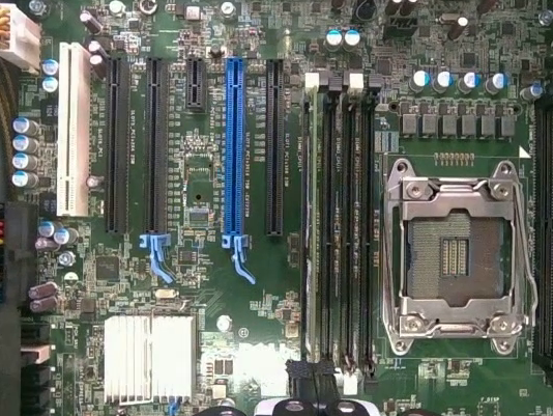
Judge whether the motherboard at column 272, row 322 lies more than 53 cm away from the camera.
No.
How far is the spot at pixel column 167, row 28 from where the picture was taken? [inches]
The depth is 8.8 in.
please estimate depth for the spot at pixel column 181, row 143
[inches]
Looks like 8.6 in.
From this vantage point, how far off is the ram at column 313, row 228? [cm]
Close to 21.2 cm.
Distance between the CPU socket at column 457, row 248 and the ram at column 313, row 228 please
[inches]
Just about 3.1 in.
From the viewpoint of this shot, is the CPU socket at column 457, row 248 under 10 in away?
Yes.
